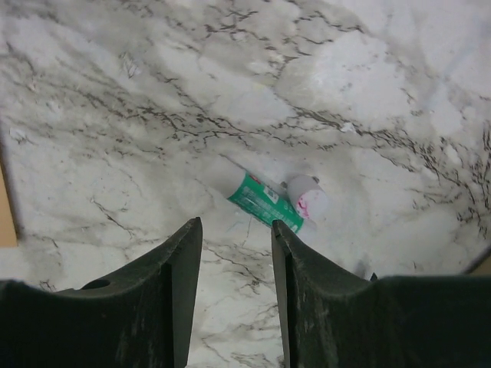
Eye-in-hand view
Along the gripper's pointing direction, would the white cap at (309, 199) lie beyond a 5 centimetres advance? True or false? false
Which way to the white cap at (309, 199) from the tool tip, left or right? right
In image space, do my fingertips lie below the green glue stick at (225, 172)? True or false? true
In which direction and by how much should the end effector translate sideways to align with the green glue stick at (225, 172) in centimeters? left by 0.7 centimetres
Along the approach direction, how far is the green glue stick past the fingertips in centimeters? ~4.0 centimetres
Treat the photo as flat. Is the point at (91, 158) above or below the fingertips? above
